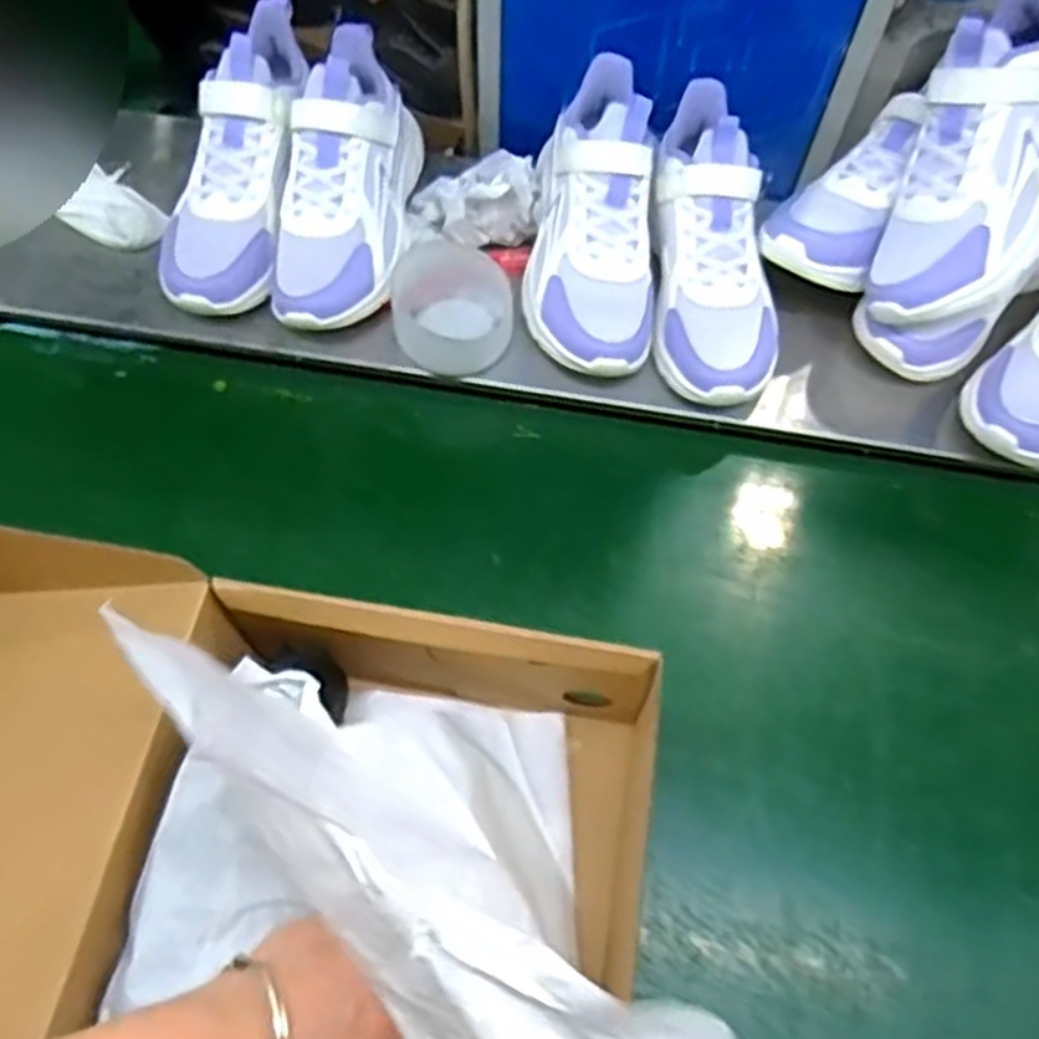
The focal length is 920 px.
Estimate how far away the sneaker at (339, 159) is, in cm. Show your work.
Opposite edges: (366, 25), (332, 330)
True size across the line of sight ≈ 23.8 cm
Size in the image = √((366 - 332)² + (330 - 25)²) = 307 px
Depth = focal length · true size / size in the image = 920 · 23.8 / 307 = 71.3 cm
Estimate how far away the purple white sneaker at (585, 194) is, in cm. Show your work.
Opposite edges: (599, 53), (597, 376)
True size across the line of sight ≈ 24.2 cm
Size in the image = √((599 - 597)² + (376 - 53)²) = 323 px
Depth = focal length · true size / size in the image = 920 · 24.2 / 323 = 68.9 cm
